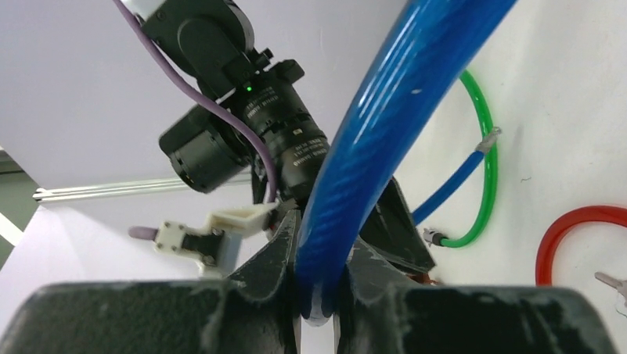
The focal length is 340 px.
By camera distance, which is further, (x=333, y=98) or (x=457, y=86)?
(x=333, y=98)

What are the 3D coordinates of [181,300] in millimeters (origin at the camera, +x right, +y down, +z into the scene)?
(-13, 12, 34)

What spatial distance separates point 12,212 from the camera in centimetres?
157.7

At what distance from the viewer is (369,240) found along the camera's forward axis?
252mm

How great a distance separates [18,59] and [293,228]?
2.720ft

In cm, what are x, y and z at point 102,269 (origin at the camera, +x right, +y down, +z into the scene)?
(-47.2, 20.9, 76.8)

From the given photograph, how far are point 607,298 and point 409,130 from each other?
309 millimetres

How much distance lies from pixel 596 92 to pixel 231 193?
31.12 inches

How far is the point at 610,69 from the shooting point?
0.756ft

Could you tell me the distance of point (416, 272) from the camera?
266mm

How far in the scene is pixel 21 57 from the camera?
66.7cm

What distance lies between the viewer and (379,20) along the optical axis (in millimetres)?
655

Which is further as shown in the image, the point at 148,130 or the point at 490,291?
the point at 148,130

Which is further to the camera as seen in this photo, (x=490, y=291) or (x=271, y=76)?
(x=271, y=76)

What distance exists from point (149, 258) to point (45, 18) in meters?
0.51

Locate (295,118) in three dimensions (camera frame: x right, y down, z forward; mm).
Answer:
(-14, -47, 272)

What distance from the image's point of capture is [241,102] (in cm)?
28.0

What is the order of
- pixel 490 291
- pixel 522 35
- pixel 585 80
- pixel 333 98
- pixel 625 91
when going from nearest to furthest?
pixel 490 291
pixel 625 91
pixel 585 80
pixel 522 35
pixel 333 98

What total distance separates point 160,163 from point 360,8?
2.032 ft

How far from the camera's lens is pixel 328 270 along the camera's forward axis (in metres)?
0.08

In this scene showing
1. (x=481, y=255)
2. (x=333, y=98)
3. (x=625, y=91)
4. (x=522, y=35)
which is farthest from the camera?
(x=333, y=98)

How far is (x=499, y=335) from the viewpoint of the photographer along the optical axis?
3.1 cm

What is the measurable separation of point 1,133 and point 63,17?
361 mm
